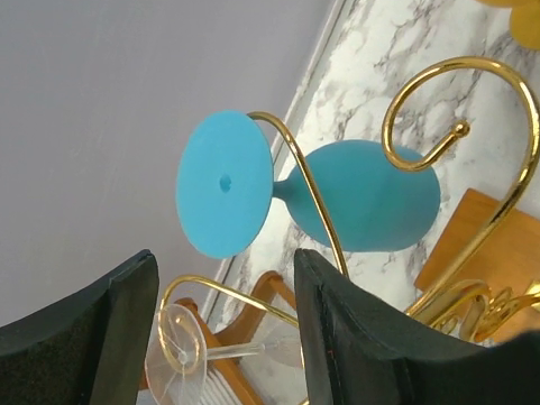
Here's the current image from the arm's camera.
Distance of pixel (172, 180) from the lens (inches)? Its depth is about 24.1 in.
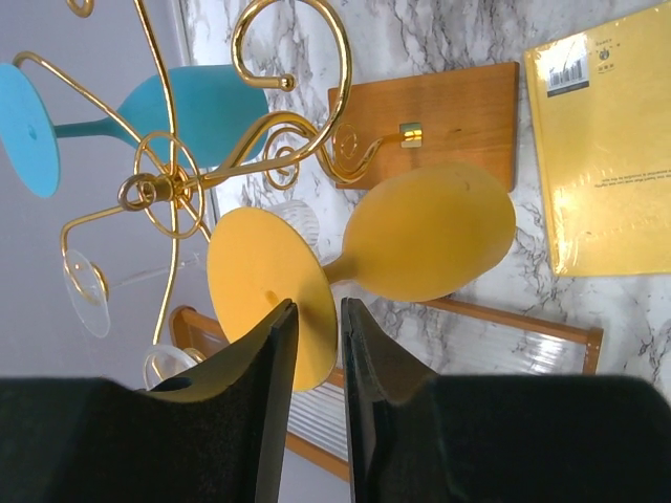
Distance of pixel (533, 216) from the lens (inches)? Its depth is about 16.4 in.
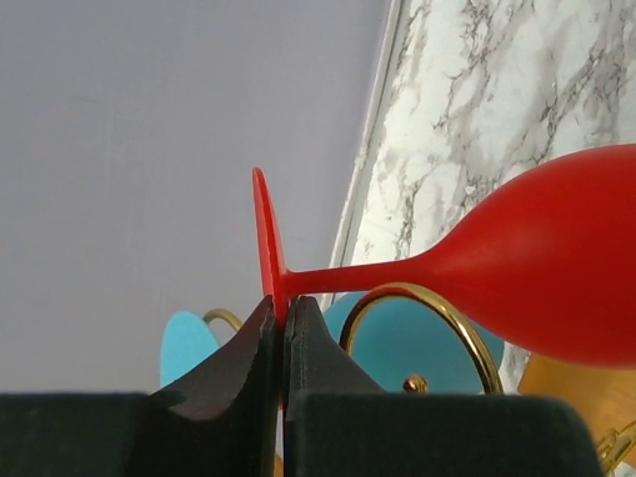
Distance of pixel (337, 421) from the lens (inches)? Its depth is about 1.3 in.
